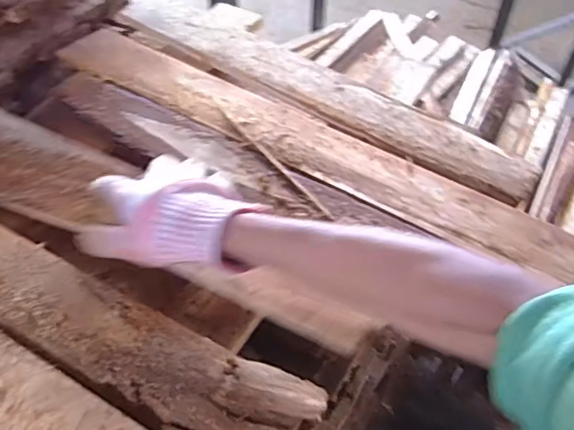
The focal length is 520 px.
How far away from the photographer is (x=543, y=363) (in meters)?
0.266

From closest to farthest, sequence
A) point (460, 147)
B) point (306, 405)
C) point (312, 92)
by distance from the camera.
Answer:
point (306, 405)
point (460, 147)
point (312, 92)

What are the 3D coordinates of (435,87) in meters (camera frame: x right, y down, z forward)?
(0.369, -0.317, 1.272)

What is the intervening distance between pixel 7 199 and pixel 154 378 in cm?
24.5

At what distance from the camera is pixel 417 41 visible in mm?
1391

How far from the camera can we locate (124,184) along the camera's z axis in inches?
17.40

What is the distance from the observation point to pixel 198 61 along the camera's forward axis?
682 millimetres

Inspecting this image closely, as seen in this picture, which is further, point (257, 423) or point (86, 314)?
point (86, 314)

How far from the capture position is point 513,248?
463mm

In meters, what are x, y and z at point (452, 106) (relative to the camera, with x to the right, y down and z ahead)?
(0.396, -0.260, 1.221)

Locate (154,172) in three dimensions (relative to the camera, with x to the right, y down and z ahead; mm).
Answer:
(-116, -38, 468)

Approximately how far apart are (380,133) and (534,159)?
0.691 metres

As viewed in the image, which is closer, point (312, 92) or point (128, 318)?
point (128, 318)

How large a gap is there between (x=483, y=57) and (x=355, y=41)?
0.340 meters

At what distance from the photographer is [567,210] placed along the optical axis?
100.9 cm

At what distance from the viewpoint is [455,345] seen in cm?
33.2

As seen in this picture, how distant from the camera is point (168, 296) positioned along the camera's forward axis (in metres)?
0.502

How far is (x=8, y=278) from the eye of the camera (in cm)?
44.9

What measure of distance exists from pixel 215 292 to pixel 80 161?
0.635 ft

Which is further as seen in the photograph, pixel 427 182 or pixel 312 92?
pixel 312 92

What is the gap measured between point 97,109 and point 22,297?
25.2 cm

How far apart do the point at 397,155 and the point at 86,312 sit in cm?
33.4

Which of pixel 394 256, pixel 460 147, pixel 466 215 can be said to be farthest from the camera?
pixel 460 147
